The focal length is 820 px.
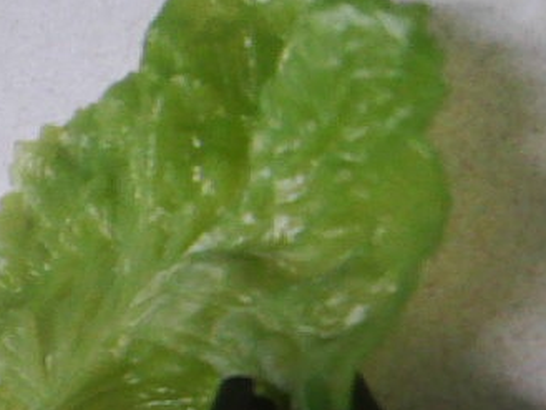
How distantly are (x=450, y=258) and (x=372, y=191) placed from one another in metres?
0.025

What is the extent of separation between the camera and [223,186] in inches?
5.48

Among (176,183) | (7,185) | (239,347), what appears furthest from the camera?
(7,185)

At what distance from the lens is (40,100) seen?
0.656ft

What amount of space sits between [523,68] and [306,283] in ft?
0.188

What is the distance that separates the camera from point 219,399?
0.340ft

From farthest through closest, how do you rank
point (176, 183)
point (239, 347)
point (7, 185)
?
point (7, 185), point (176, 183), point (239, 347)

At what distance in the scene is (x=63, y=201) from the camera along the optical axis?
0.157m

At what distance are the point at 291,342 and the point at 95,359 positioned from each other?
0.037 meters

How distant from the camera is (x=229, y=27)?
0.495 ft

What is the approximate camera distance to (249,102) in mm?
145

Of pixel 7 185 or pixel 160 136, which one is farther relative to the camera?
pixel 7 185

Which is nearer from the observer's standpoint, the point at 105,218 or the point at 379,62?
the point at 379,62

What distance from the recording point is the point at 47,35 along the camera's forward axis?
20.7 cm

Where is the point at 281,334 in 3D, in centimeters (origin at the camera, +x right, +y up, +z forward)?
(0.1, -1.8, 11.6)

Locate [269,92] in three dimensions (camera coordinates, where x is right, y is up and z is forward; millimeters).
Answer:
(-1, 19, 140)

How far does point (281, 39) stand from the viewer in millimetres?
148

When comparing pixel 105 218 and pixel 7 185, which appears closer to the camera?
pixel 105 218

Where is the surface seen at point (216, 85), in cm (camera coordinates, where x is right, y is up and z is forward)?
(-1.0, 2.1, 14.7)

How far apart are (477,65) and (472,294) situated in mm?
42

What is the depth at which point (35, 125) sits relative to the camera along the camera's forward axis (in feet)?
0.647

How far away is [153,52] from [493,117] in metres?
0.063
